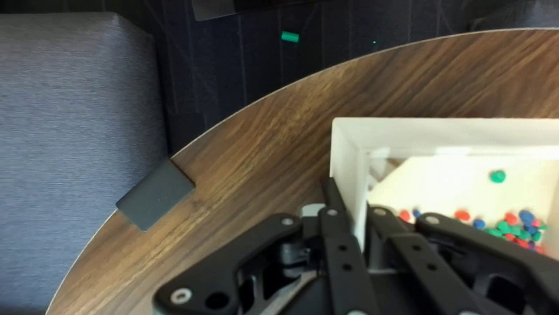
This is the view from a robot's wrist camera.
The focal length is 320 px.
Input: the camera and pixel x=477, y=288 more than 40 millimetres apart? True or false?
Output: true
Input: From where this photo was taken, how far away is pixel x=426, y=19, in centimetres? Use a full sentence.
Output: The camera sees pixel x=426, y=19 at a depth of 114.8 centimetres.
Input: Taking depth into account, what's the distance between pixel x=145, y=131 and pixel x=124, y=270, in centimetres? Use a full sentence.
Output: Between pixel x=145, y=131 and pixel x=124, y=270, the distance is 77.3 centimetres.
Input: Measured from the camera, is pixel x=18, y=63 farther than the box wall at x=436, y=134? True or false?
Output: true
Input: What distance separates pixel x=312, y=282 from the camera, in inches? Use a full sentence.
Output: In this image, the depth of pixel x=312, y=282 is roughly 3.7 inches.
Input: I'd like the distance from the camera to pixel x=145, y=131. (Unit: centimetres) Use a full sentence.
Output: From the lens, pixel x=145, y=131 is about 94.5 centimetres away.
